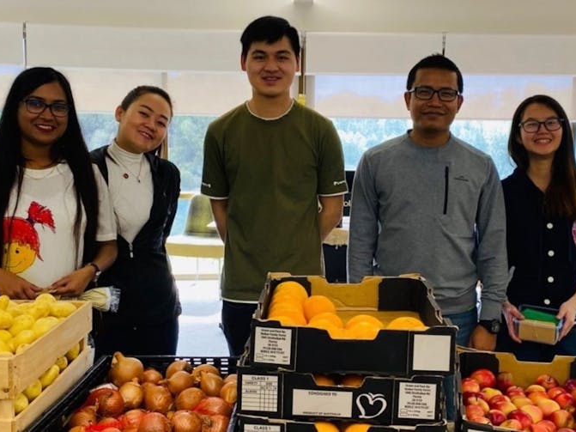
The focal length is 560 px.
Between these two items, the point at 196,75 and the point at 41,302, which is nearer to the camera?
the point at 41,302

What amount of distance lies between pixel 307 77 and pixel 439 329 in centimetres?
448

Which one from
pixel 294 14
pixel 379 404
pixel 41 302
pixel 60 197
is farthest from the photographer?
pixel 294 14

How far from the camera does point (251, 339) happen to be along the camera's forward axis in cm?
99

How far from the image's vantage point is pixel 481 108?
5271mm

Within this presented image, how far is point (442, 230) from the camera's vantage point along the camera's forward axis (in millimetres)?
1759

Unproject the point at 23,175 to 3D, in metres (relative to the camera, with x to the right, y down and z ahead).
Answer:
(-0.78, -0.12, 1.67)

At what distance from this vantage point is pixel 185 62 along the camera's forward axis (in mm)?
4855

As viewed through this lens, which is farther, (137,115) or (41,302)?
(137,115)

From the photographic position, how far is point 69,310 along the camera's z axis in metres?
1.31

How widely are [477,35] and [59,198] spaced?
4149 mm

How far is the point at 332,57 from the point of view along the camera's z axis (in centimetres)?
486

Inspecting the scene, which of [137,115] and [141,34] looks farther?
[141,34]

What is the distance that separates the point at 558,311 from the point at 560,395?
548mm

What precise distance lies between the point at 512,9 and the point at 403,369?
4.62 m

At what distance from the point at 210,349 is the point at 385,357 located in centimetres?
302

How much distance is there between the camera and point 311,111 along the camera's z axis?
1.91 m

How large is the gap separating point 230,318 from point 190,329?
8.21 ft

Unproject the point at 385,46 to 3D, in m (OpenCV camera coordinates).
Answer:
(0.83, -1.45, 4.83)

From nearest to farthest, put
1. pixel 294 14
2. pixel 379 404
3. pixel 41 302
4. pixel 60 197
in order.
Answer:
pixel 379 404, pixel 41 302, pixel 60 197, pixel 294 14

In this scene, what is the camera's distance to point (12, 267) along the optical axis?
1.62 meters

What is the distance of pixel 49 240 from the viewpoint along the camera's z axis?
1632 millimetres

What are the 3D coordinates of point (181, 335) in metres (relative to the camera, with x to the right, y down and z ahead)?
(-0.78, 0.87, 4.13)
